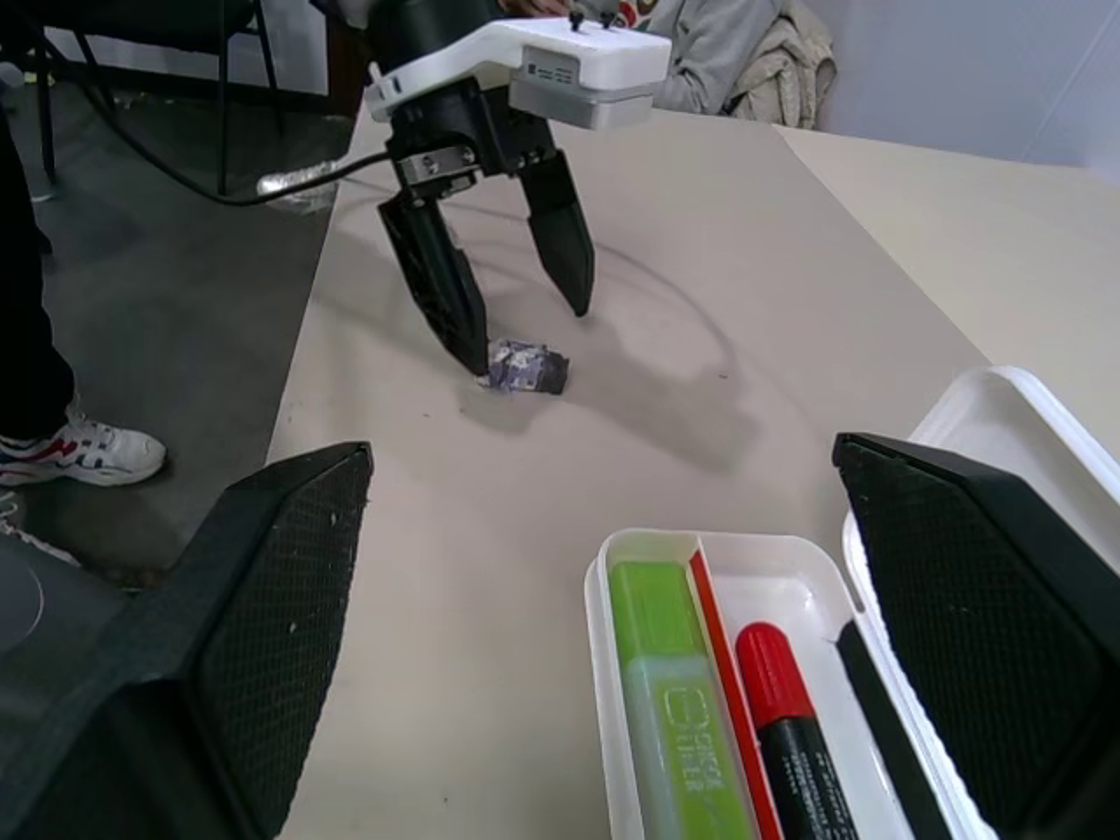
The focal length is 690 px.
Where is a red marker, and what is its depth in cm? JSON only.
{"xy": [807, 791], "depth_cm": 18.2}
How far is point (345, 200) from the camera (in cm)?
41.8
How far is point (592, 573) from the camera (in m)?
0.224
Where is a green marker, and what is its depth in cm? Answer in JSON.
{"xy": [690, 788], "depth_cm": 17.8}
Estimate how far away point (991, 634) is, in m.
0.068
